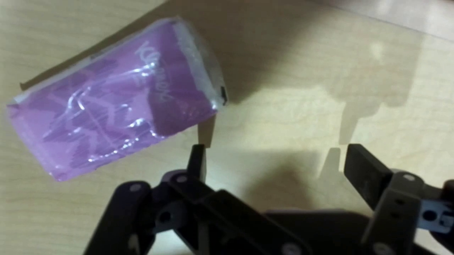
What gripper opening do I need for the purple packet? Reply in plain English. The true width of the purple packet is 59 millimeters.
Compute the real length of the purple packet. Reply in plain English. The longest side of the purple packet is approximately 117 millimeters.
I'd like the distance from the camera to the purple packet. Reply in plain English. From the look of it, the purple packet is 141 millimeters from the camera.
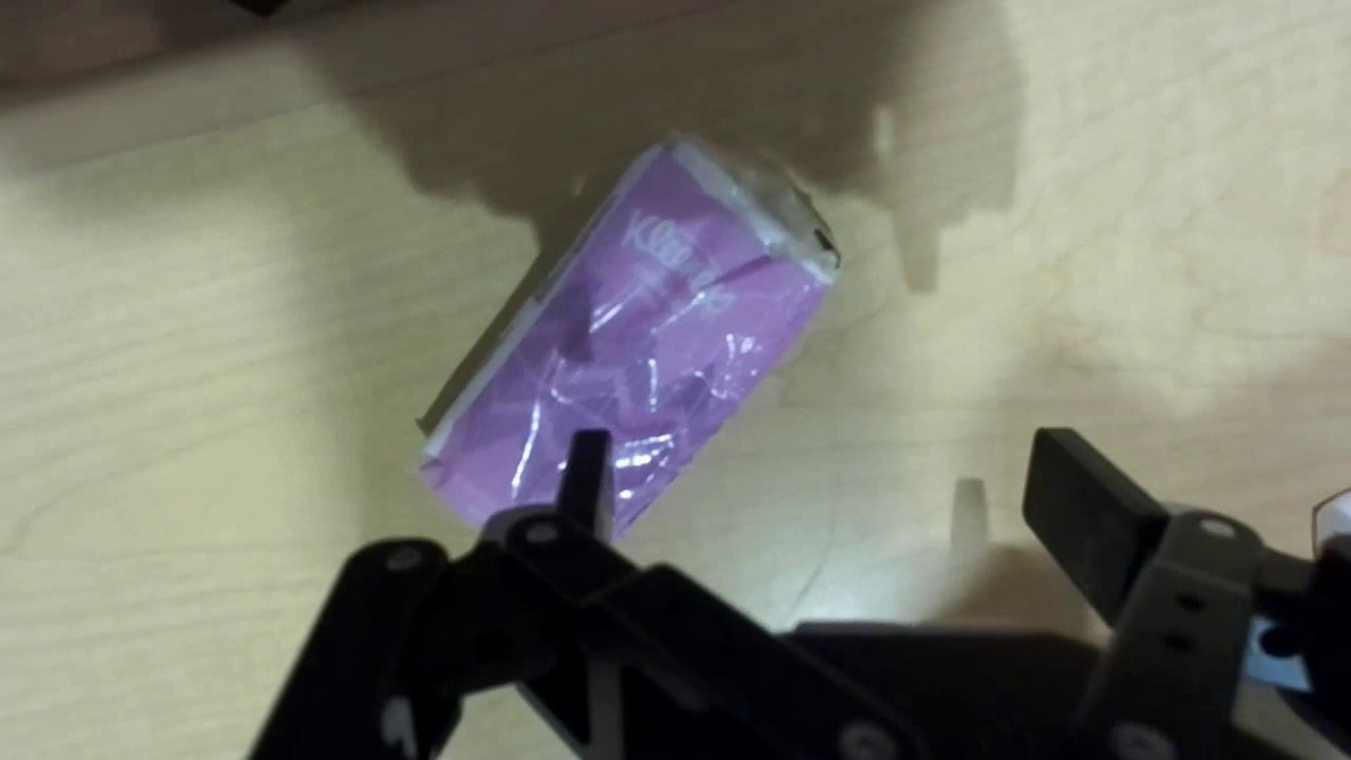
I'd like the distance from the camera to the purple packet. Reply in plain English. From the look of it, the purple packet is 191 millimeters from the camera.
